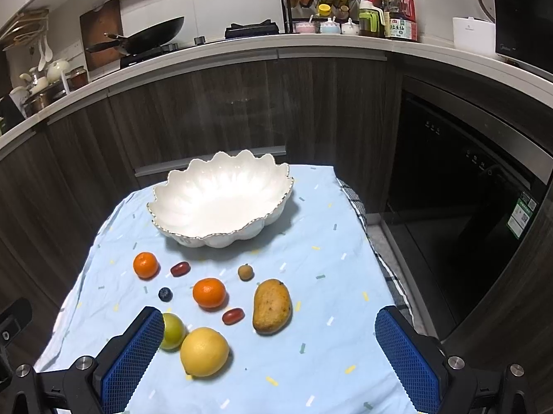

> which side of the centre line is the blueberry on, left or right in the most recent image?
Left
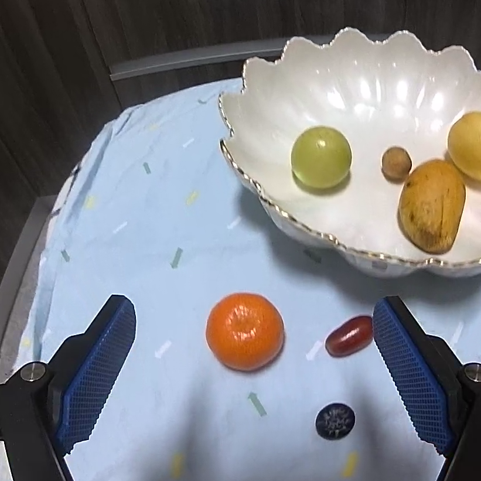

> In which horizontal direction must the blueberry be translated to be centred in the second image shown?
Left
